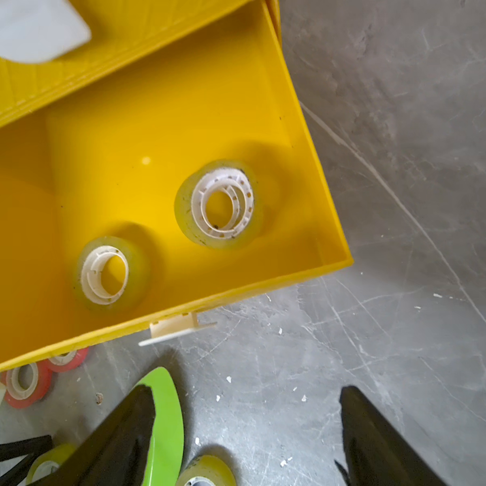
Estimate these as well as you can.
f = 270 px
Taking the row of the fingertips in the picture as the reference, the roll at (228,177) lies above it.
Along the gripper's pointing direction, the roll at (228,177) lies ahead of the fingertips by 0.095m.
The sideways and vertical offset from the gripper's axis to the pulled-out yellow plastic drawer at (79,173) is 0.123m left and 0.040m up.
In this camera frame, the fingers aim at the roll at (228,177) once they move up.
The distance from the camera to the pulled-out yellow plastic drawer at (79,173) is 0.207m.
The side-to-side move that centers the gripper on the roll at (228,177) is 0.007m left.
